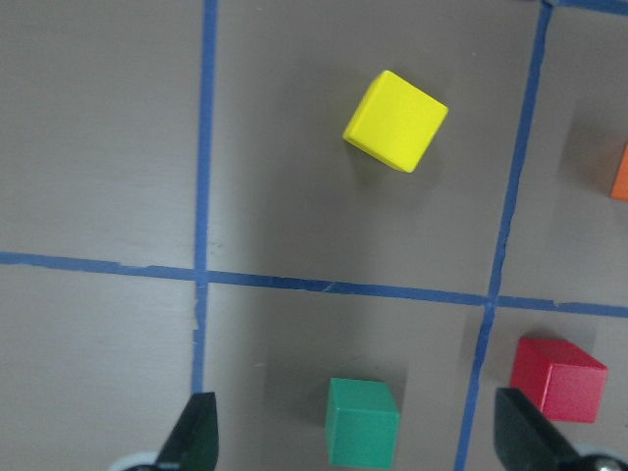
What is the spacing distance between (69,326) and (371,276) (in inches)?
11.15

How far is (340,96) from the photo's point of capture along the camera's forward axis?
0.39 meters

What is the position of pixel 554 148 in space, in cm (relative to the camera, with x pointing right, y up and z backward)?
(21.3, 7.8, -40.9)

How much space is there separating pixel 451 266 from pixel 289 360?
17.7cm

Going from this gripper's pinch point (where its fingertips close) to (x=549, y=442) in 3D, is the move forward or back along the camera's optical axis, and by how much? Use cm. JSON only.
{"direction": "back", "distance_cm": 4.9}

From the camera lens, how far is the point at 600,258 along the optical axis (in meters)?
0.43

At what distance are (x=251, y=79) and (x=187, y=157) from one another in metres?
0.09

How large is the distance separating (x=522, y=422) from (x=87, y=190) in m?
0.39

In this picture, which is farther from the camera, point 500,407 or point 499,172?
point 499,172

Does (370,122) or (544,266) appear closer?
(370,122)

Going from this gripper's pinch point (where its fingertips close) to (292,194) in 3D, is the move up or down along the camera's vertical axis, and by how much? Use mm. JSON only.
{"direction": "up", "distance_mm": 94}

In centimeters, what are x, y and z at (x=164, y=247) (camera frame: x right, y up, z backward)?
(-13.9, -1.2, -41.0)

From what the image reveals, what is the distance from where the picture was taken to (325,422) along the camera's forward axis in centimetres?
44.6

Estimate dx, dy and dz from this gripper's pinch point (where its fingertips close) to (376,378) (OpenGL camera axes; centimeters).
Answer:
(4.4, -8.0, -27.7)

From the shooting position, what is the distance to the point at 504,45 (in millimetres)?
390

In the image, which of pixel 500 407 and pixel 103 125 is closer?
pixel 500 407

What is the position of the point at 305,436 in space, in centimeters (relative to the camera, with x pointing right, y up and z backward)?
(-1.2, -19.9, -44.7)

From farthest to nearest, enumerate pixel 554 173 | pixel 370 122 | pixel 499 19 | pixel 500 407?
pixel 554 173, pixel 499 19, pixel 370 122, pixel 500 407

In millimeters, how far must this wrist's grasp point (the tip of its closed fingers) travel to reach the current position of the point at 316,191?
265

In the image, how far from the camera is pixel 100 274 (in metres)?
0.41

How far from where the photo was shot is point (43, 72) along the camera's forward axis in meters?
0.38

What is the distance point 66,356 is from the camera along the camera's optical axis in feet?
1.39

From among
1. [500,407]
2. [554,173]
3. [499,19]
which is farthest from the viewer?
[554,173]

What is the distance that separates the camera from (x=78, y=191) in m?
0.40

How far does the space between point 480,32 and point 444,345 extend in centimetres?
28.5

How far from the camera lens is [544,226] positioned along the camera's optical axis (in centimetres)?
42.1

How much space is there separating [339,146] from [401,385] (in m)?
0.23
